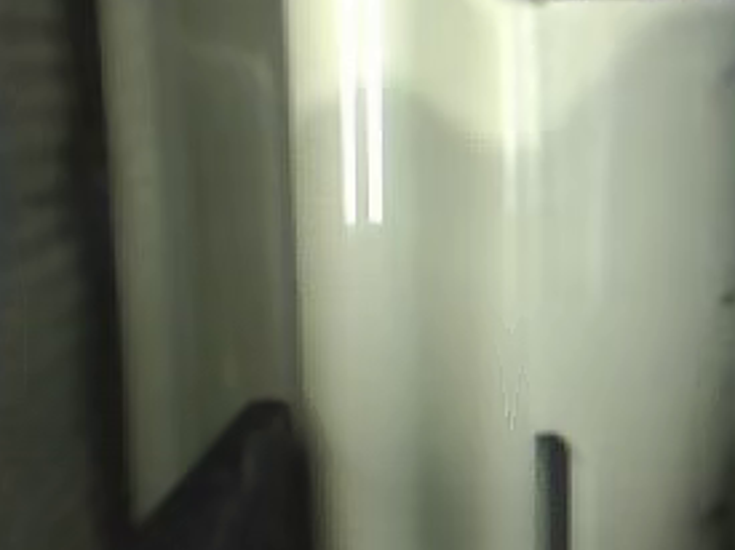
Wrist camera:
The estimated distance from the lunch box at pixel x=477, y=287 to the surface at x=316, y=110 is 2 centimetres.
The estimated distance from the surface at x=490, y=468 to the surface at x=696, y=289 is 2 centimetres.
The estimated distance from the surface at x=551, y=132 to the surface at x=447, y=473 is 3 centimetres.
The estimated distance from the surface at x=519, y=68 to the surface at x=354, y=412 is 3 centimetres.
